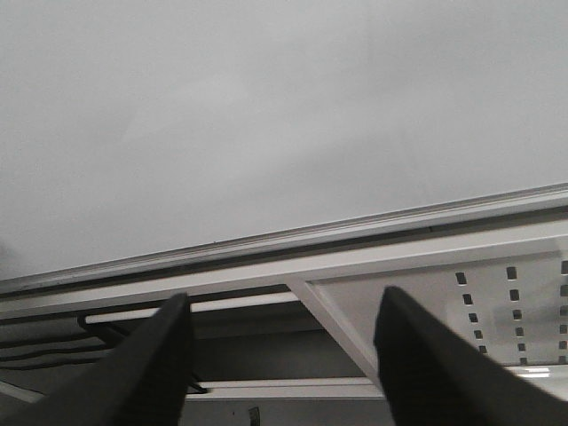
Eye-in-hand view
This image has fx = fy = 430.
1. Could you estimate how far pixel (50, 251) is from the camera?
Approx. 16.1 in.
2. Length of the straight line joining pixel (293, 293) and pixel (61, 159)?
Approx. 9.4 in.
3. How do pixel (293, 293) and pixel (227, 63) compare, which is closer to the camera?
Pixel (227, 63).
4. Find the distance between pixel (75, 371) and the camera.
Approx. 27.6 in.
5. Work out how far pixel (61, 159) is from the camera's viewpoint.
Approx. 12.0 in.
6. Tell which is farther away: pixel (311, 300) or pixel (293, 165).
Pixel (311, 300).
